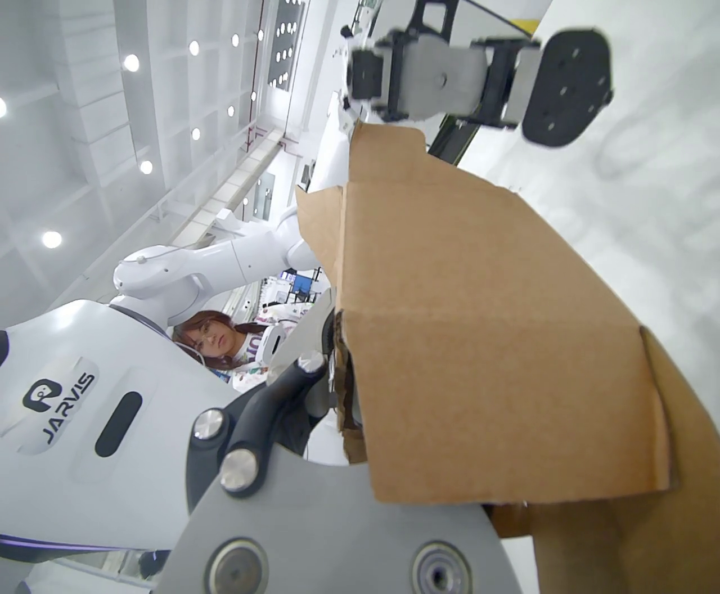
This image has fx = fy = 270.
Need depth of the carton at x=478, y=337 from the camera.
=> Roughly 0.060 m.
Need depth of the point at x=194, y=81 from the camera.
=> Roughly 4.416 m.
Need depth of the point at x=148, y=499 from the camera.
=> Roughly 0.268 m.
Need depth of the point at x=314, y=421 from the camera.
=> Roughly 0.086 m.
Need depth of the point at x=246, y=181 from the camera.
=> Roughly 5.851 m.
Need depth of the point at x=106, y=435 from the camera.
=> Roughly 0.258 m.
